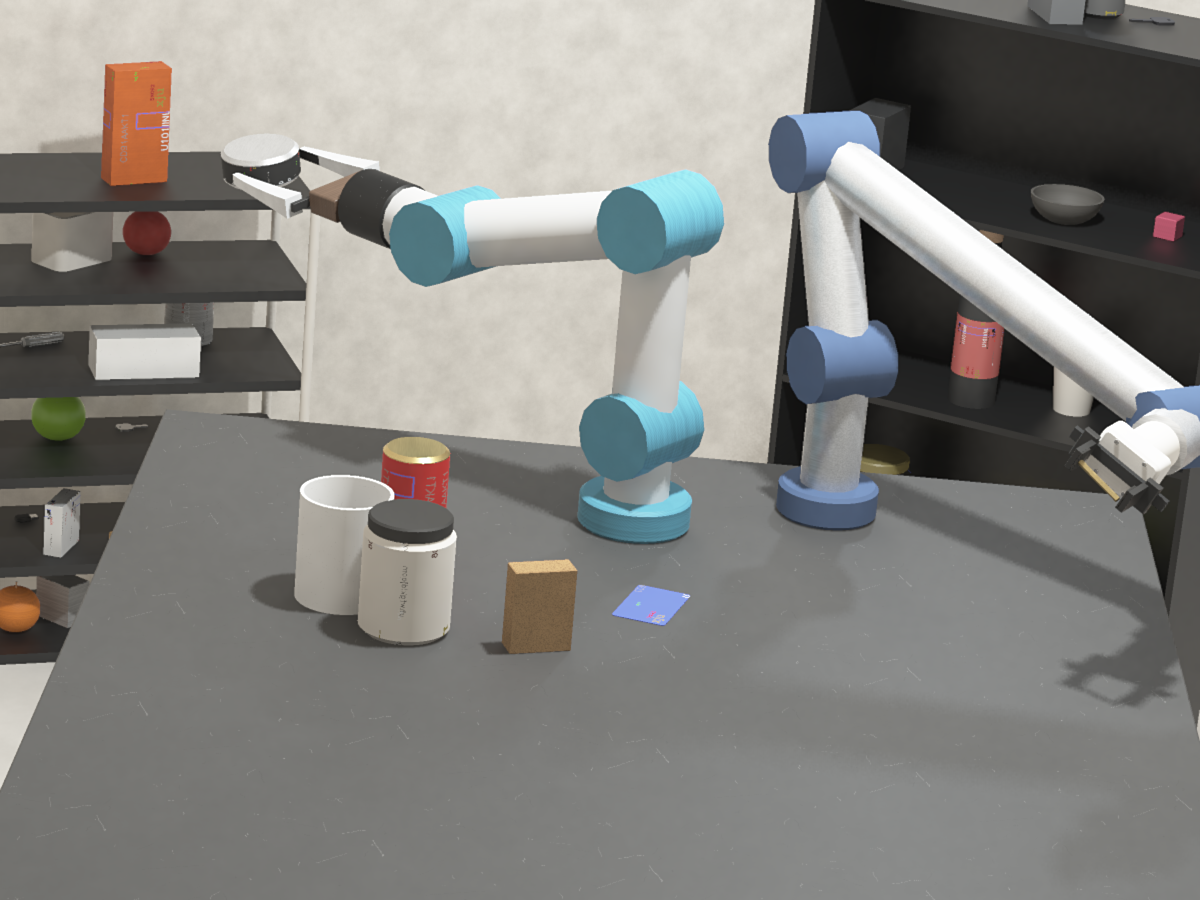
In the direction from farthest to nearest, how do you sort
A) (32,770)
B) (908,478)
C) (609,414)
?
(908,478)
(609,414)
(32,770)

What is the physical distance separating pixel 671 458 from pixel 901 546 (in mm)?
259

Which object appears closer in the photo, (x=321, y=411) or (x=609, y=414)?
(x=609, y=414)

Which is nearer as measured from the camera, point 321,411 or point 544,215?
point 544,215

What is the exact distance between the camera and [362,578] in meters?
3.611

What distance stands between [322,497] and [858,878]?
2.465 ft

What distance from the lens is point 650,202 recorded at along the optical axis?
377.4 centimetres

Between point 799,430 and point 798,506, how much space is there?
997mm

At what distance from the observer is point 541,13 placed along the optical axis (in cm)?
599.1

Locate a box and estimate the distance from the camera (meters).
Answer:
(539, 606), 3.600 meters

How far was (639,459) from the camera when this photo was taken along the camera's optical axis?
12.662 feet

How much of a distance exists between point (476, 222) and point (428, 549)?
463 millimetres

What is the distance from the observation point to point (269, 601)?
3681 millimetres

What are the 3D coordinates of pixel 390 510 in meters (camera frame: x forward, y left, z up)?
(3.607, 0.197, -0.057)

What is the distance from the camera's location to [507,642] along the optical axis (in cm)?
361.4

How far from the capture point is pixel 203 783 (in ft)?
10.820

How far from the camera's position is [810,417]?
3.971m

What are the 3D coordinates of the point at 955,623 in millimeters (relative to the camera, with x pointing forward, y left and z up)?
(3768, -350, -171)
